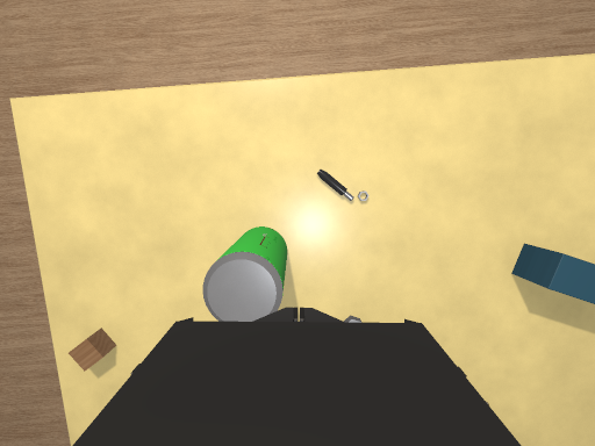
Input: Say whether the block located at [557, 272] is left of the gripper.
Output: no
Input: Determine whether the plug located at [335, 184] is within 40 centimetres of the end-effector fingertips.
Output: yes
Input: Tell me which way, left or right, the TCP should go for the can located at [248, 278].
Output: left
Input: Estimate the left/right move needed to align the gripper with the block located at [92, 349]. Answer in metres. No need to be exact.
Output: left 0.21 metres
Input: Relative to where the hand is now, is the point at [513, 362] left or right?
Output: right
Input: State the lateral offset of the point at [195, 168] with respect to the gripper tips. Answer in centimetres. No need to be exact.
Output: left 11 centimetres
